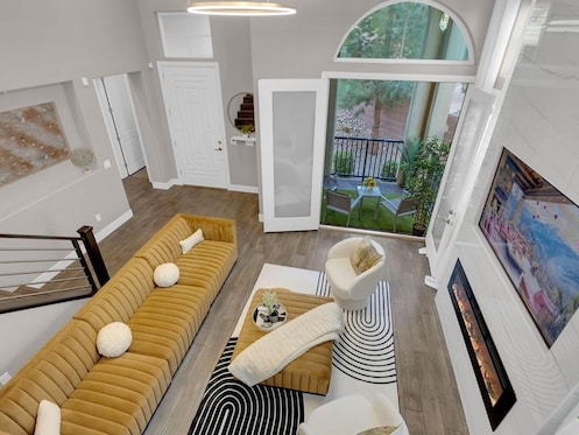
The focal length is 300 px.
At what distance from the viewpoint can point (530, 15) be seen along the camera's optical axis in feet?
7.83

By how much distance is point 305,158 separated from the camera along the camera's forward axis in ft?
15.3

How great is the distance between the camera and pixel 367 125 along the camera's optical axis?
6633mm

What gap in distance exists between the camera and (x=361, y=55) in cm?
395

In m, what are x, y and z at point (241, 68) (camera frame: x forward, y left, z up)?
(5.23, 0.84, 2.62)

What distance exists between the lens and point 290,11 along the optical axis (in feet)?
7.09

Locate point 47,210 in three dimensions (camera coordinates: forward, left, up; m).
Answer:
(4.01, 3.21, 0.10)

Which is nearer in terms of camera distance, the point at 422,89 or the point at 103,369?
the point at 103,369

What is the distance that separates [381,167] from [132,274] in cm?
566

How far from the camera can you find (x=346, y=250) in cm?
390

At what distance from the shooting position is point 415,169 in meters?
4.86

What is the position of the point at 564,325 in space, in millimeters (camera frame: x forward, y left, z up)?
(1753, -1564, -614)

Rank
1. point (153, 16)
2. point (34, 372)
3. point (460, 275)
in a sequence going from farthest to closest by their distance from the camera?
1. point (153, 16)
2. point (460, 275)
3. point (34, 372)

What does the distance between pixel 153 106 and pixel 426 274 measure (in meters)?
5.68

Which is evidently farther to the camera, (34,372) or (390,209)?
(390,209)

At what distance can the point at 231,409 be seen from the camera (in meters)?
2.78

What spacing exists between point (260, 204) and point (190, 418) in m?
3.40

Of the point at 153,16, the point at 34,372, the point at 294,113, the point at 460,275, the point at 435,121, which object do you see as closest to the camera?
the point at 34,372

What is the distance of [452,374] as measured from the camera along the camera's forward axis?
3.10 m

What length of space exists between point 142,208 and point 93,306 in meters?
3.43

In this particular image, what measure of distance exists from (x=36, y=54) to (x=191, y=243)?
9.60ft

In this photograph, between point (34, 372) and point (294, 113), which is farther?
point (294, 113)

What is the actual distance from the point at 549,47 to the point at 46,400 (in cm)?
444
